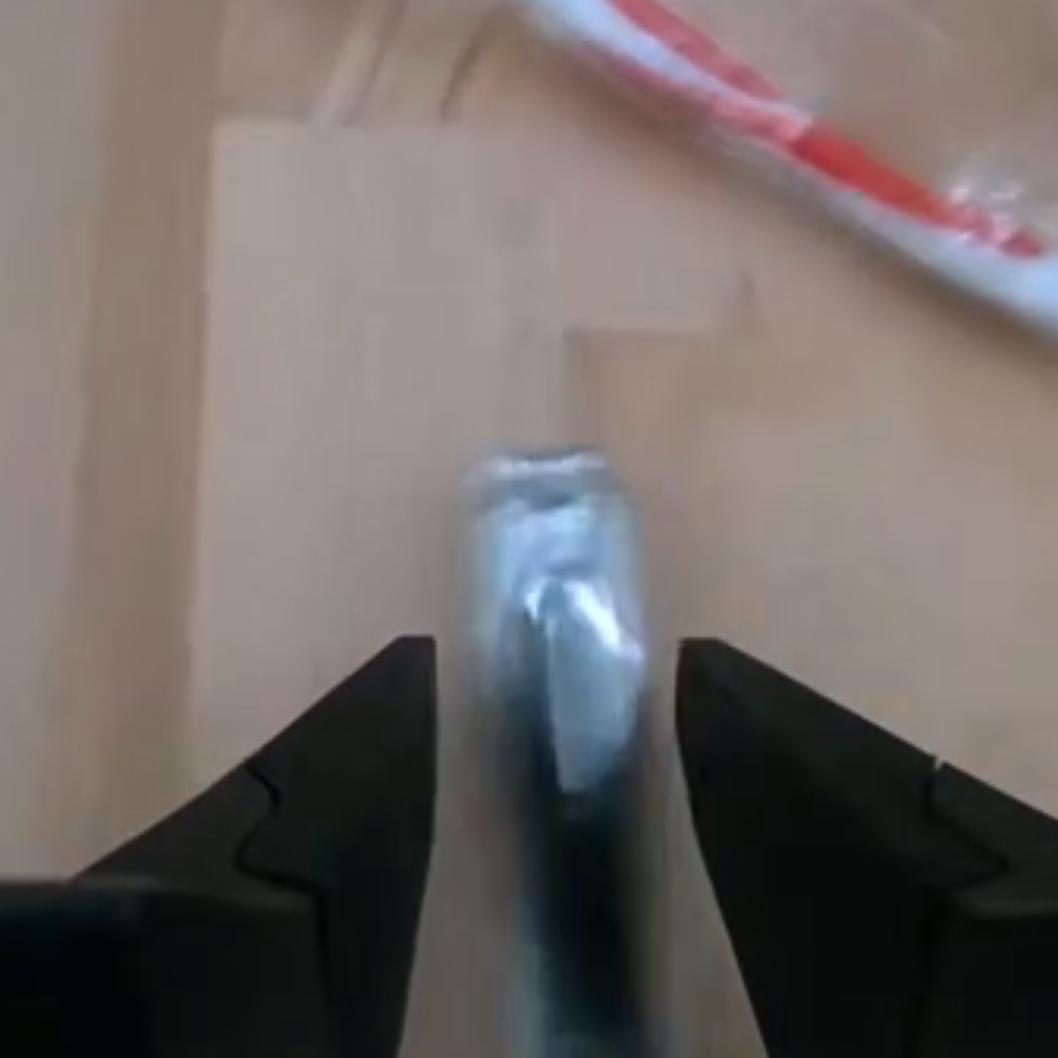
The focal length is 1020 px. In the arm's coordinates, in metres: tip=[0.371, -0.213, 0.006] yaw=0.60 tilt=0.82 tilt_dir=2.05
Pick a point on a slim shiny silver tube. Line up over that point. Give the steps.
Slim shiny silver tube: pixel (550, 679)
Where the gripper would land: (563, 692)
Error right in the picture: about -0.002 m
Error up in the picture: about 0.001 m
Picture right, in the arm's axes = (cos(yaw), sin(yaw)) = (cos(0.60), sin(0.60)) = (0.825, 0.565)
Picture up, in the arm's axes = (-sin(yaw), cos(yaw)) = (-0.565, 0.825)
Move = error right * picture right + error up * picture up = -0.002 * (0.825, 0.565) + 0.001 * (-0.565, 0.825) = (-0.002, 0.000) m
Target = tip + move = (0.371, -0.213) + (-0.002, 0.000) = (0.369, -0.213) m
Distance to move = sqrt((-0.002)^2 + 0.000^2) = 0.002 m
Lined up already (within 0.02 m)? 0.002 < 0.02, so yes
